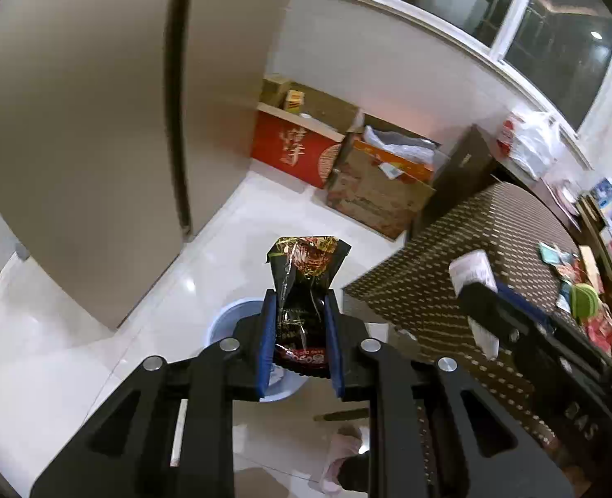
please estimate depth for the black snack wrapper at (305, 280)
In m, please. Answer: The black snack wrapper at (305, 280) sits about 0.123 m away.
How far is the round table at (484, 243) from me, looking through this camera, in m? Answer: Somewhere near 0.226 m.
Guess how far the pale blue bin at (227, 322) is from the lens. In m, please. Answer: Around 0.577 m.
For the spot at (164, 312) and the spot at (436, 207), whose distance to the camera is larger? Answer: The spot at (436, 207) is farther.
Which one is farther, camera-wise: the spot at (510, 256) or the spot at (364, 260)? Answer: The spot at (364, 260) sits farther back.
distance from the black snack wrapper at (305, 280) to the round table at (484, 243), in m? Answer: ~0.220 m
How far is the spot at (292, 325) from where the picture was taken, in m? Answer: The depth is 0.108 m.
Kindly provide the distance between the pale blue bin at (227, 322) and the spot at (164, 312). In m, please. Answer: roughly 0.305 m
